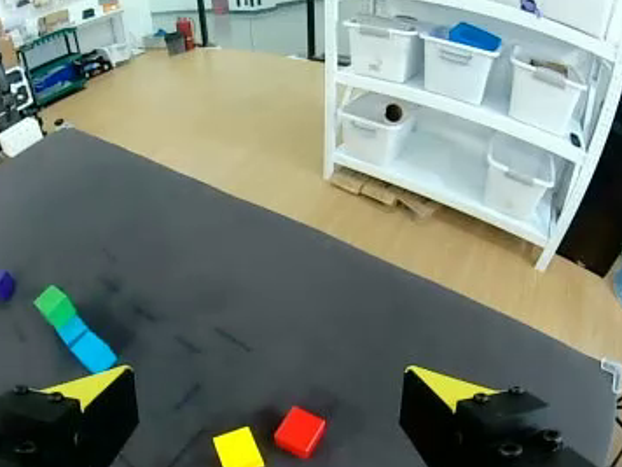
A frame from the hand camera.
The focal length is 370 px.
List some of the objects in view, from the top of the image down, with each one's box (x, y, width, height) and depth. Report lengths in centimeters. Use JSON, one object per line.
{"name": "white plastic bin", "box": [344, 16, 77, 66], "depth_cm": 122.1}
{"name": "white plastic bin", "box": [421, 31, 79, 74], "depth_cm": 110.9}
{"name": "white plastic bin", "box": [508, 47, 79, 89], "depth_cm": 95.3}
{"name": "white storage shelf", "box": [337, 70, 248, 94], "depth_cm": 111.4}
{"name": "white plastic bin", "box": [341, 94, 73, 72], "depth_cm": 153.4}
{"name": "white storage shelf", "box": [334, 128, 218, 119], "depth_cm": 156.4}
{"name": "white plastic bin", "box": [484, 133, 72, 86], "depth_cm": 117.6}
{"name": "green cube", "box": [33, 285, 44, 44], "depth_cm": 32.4}
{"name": "blue cube", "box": [56, 317, 31, 31], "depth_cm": 33.4}
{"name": "blue cube", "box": [70, 331, 47, 43], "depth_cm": 31.6}
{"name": "red cube", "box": [274, 406, 53, 52], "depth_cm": 25.9}

